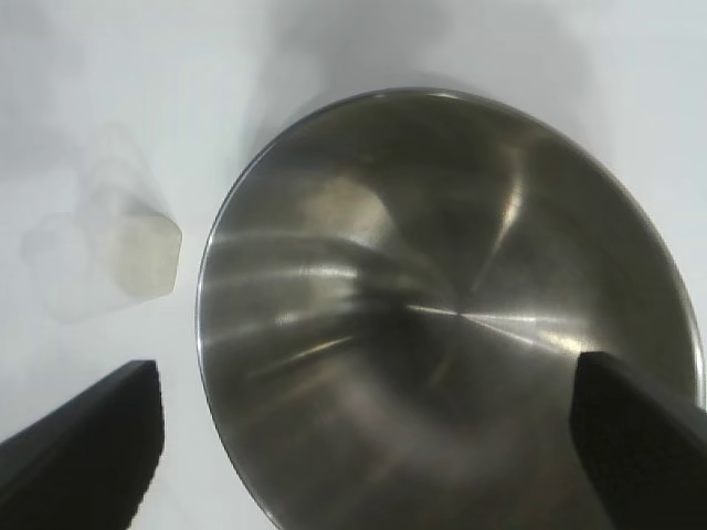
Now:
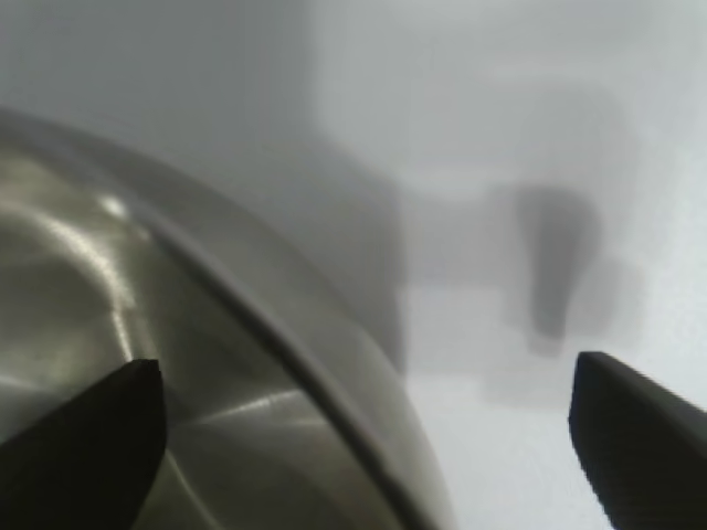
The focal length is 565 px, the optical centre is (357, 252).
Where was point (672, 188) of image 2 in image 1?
out of view
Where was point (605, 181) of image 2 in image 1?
out of view
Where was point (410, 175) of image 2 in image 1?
[606, 157]
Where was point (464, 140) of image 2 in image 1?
[640, 135]
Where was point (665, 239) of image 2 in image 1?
out of view
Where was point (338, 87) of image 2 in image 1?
[562, 111]
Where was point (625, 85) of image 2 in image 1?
out of view
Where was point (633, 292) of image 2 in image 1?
out of view
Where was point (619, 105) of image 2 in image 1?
out of view
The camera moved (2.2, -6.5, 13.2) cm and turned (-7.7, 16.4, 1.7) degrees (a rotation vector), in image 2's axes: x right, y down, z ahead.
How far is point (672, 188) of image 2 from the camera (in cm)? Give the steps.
Same point in image 1: out of view, so can't triangulate
Estimated depth: about 14.6 cm
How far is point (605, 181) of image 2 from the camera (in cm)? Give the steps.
Same point in image 1: out of view, so can't triangulate
Estimated depth: about 14.8 cm
